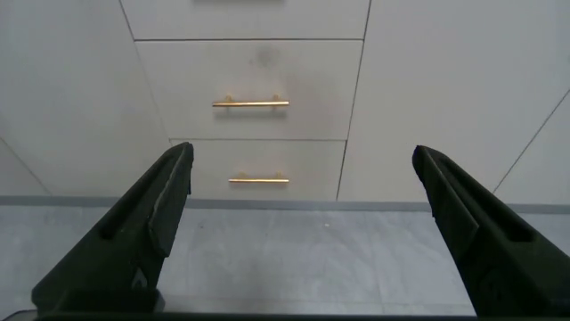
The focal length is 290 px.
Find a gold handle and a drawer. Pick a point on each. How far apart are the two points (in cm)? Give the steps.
Gold handle: at (228, 102), depth ≈ 54.6 cm
Drawer: at (200, 71), depth ≈ 52.3 cm
Gap in the image plane ≈ 6.9 cm
Depth gap = 54.6 − 52.3 = 2.3 cm
Straight-line distance = √(gap in the image plane² + depth gap²) = √(6.9² + 2.3²) = 7.3 cm
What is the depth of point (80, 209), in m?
0.865
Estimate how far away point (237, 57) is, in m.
0.502
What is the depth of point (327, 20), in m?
0.459
